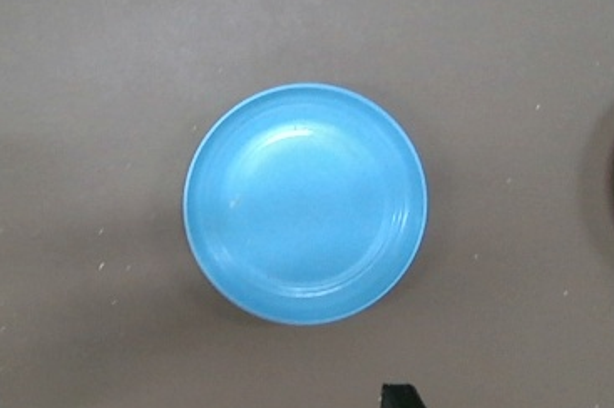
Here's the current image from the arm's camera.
The estimated width of the blue plate is 7.8 inches.
Judging by eye, the blue plate is 21.4 inches from the camera.
